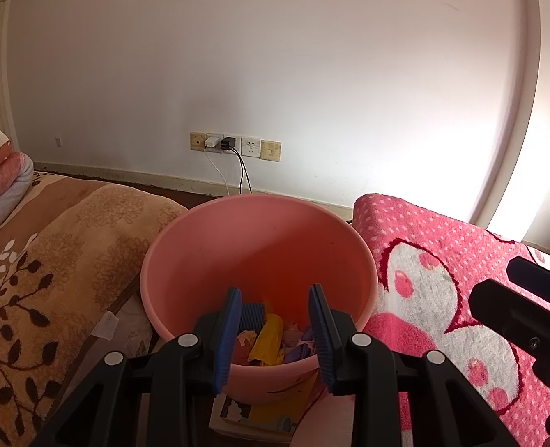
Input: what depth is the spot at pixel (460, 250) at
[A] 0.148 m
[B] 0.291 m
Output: [B] 0.291 m
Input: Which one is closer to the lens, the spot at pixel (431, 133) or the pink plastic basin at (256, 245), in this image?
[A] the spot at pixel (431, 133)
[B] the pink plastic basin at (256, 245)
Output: [B] the pink plastic basin at (256, 245)
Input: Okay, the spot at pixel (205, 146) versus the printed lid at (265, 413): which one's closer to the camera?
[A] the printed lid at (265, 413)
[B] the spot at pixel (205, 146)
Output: [A] the printed lid at (265, 413)
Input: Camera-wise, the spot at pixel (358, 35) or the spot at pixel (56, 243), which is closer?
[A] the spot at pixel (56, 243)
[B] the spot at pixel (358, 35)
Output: [A] the spot at pixel (56, 243)
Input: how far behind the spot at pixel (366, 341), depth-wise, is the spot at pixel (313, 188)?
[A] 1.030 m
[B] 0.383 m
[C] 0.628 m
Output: [A] 1.030 m
